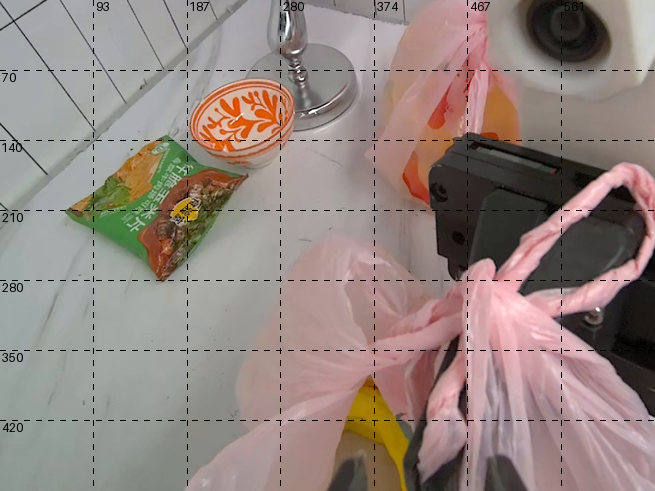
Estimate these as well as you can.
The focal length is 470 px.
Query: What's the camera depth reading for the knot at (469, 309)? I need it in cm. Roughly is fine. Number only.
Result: 11
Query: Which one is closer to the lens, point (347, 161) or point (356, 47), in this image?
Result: point (347, 161)
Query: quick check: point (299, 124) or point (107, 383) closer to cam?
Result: point (107, 383)
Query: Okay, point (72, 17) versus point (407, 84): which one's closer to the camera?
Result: point (407, 84)
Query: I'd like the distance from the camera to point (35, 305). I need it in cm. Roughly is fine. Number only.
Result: 51
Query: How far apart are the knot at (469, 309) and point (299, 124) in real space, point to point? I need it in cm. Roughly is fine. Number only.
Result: 51
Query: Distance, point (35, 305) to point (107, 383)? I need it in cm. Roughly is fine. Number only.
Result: 12
